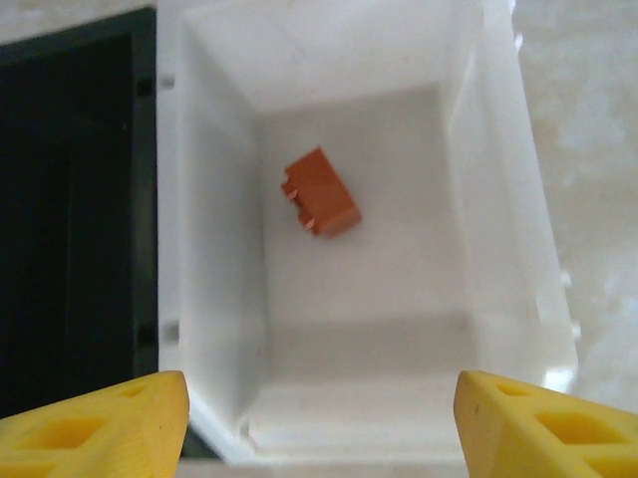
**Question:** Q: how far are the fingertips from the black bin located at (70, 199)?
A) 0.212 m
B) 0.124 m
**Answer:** A)

